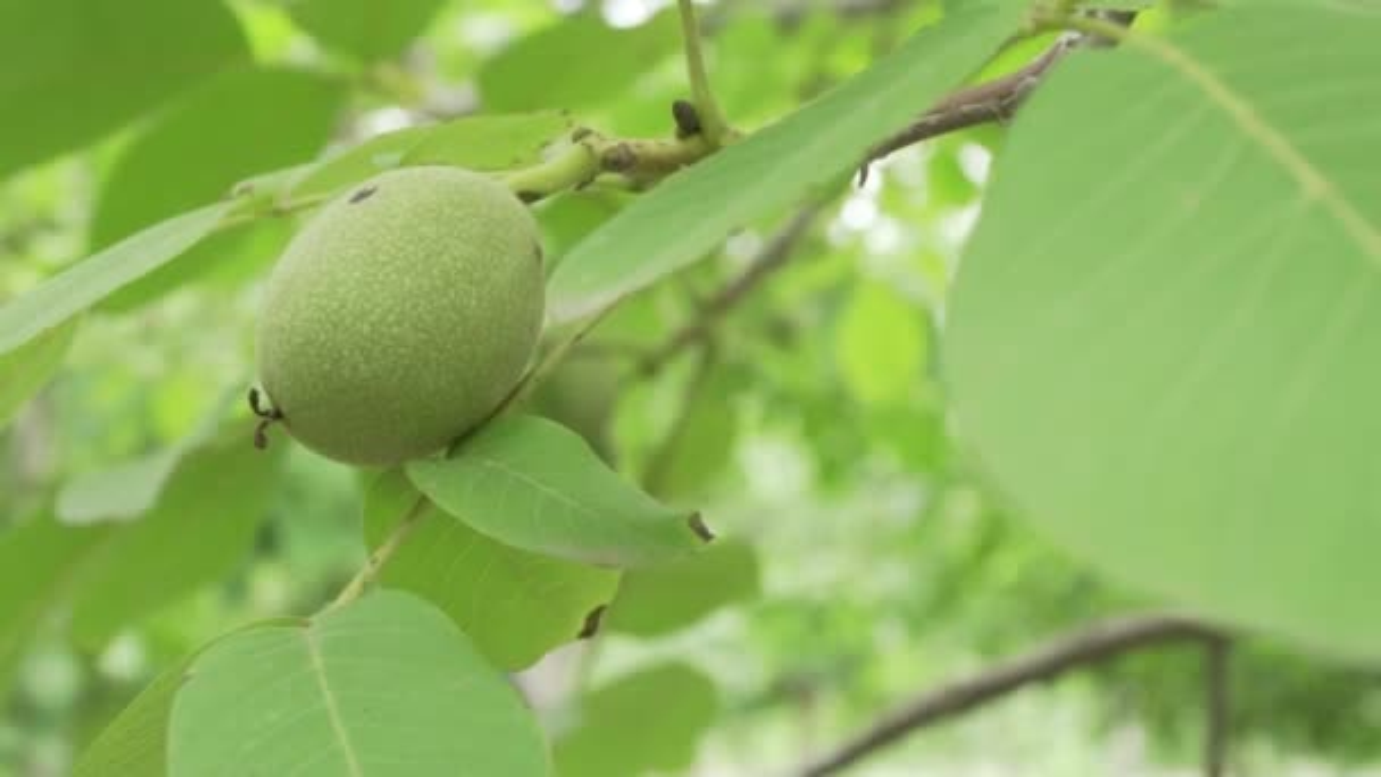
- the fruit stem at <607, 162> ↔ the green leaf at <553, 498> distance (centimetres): 6.3
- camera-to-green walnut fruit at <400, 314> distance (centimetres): 34.0
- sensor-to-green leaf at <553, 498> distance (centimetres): 33.3
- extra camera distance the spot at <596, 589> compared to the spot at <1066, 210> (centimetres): 10.7
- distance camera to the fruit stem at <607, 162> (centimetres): 36.9
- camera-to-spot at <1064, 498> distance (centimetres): 23.7
